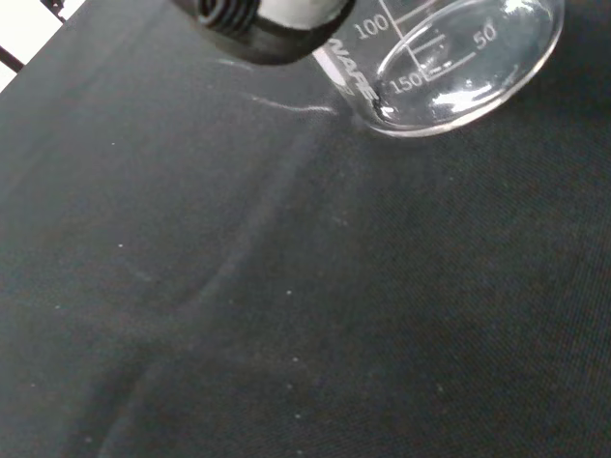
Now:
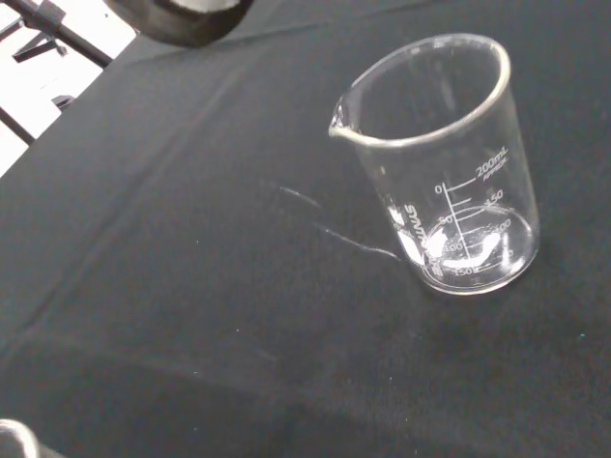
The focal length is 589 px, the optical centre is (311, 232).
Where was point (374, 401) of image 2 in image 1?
[260, 329]
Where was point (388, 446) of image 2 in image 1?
[263, 405]
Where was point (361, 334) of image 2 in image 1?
[265, 229]
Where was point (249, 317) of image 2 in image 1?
[139, 226]
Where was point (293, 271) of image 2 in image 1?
[203, 159]
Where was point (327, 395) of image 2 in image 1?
[200, 326]
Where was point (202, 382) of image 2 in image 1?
[64, 319]
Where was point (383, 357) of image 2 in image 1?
[287, 258]
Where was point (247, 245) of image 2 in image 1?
[163, 137]
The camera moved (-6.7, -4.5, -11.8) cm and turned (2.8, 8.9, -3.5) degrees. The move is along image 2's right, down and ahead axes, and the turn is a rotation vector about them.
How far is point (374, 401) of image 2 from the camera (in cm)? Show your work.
Match in image 1: (260, 329)
Lens distortion: small
Without the rotation = (260, 329) rotated by (-2.8, -8.9, 3.5) degrees = (158, 356)
Disparity in x = 158 - 374 = -216 px
Pixels from centre = 158 - 311 = -153 px
Depth = (focal length * move right - pixels from centre * move ahead) / disparity = (589 * (-6.7) - (-153) * (-11.8)) / (-216) = (-3946.3 - 1805.4) / (-216) = -5751.7 / (-216) = 26.6 cm
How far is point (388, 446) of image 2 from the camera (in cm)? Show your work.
Match in image 1: (263, 405)
Lens distortion: small
Without the rotation = (263, 405) rotated by (-2.8, -8.9, 3.5) degrees = (155, 436)
Disparity in x = 155 - 388 = -233 px
Pixels from centre = 155 - 311 = -156 px
Depth = (focal length * move right - pixels from centre * move ahead) / disparity = (589 * (-6.7) - (-156) * (-11.8)) / (-233) = (-3946.3 - 1840.8) / (-233) = -5787.1 / (-233) = 24.8 cm
